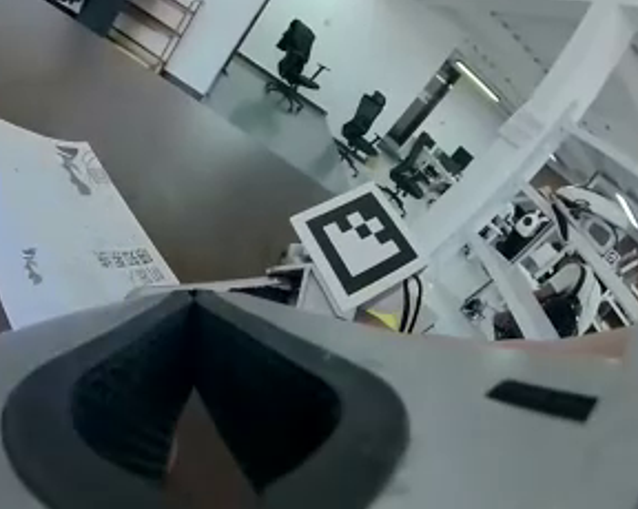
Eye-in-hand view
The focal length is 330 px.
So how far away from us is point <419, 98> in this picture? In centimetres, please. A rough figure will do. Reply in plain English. About 566 cm from the camera.
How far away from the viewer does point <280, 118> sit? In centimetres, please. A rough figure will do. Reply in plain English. Looks like 408 cm.
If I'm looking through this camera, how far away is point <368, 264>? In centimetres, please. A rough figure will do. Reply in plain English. Roughly 21 cm.
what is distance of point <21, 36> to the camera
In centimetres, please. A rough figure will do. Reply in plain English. I'd estimate 37 cm.
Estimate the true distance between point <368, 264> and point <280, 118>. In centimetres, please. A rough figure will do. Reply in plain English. Straight line: 426 cm.
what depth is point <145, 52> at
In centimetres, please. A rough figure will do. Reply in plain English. Roughly 206 cm from the viewpoint.
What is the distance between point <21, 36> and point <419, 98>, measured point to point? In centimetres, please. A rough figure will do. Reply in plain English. I'd say 622 cm.
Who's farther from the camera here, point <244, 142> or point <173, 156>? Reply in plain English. That would be point <244, 142>.
